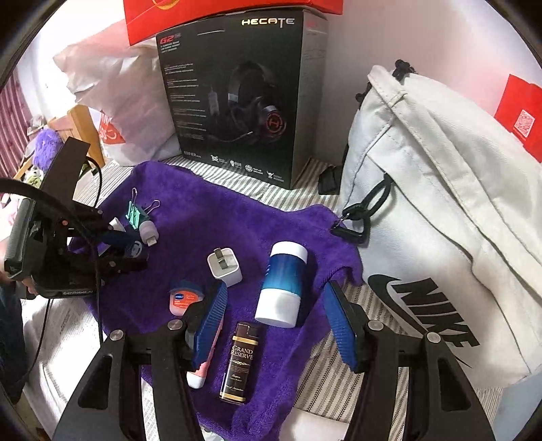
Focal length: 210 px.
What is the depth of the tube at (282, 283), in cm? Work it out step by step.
Real size ≈ 3.5 cm
Edge pixels: (263, 279), (303, 288)
Size in the image = √((303 - 263)² + (288 - 279)²) = 41 px
Distance from the camera = focal length × real size / size in the image = 210 × 3.5 / 41 = 17.9 cm
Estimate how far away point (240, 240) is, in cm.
23.3
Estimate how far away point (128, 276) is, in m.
0.203
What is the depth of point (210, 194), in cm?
24.4
